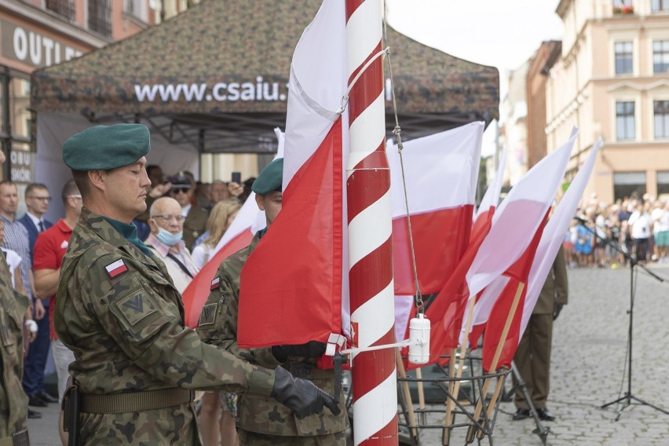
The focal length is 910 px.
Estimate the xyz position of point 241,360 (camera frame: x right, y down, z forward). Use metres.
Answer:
(-0.28, 0.42, 2.77)

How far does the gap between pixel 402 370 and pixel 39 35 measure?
431 inches

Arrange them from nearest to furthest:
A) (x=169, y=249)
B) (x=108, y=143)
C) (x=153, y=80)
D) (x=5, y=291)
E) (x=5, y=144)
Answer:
(x=108, y=143)
(x=5, y=291)
(x=169, y=249)
(x=153, y=80)
(x=5, y=144)

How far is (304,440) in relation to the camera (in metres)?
3.51

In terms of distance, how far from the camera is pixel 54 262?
6.73 meters

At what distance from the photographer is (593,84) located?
163 ft

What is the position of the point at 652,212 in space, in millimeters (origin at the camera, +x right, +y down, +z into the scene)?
(9897, -330, 28484)

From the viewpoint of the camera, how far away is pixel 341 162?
3.07 meters

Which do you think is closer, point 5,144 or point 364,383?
point 364,383

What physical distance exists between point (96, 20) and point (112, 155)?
15.2 meters

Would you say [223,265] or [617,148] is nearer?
[223,265]

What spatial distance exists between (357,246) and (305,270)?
0.19 m

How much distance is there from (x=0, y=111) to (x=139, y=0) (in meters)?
9.10

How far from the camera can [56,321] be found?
9.43ft

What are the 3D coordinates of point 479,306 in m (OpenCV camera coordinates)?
(0.82, 0.48, 5.20)

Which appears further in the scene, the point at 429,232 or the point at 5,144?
the point at 5,144

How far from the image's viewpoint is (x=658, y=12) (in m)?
49.2

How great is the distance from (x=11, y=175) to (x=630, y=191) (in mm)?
42505

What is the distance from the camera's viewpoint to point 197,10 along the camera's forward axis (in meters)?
10.3

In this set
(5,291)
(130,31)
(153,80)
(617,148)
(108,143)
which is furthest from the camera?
(617,148)

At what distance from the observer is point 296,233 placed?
3.02 m

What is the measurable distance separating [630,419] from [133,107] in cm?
538

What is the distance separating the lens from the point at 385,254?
3.01m
